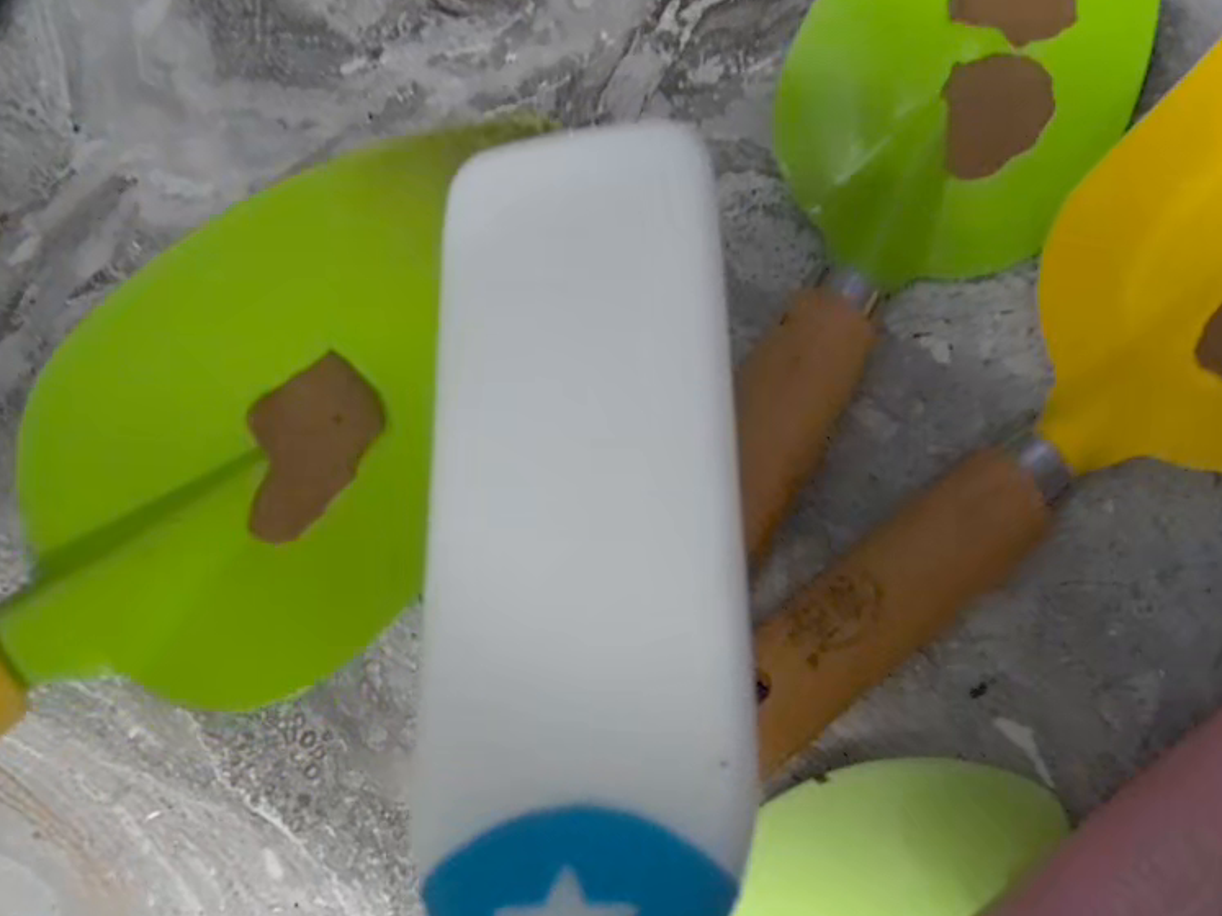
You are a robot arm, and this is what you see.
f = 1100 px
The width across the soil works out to 2.4 centimetres.
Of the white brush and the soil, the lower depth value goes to the white brush.
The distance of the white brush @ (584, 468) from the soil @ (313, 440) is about 6.9 centimetres.
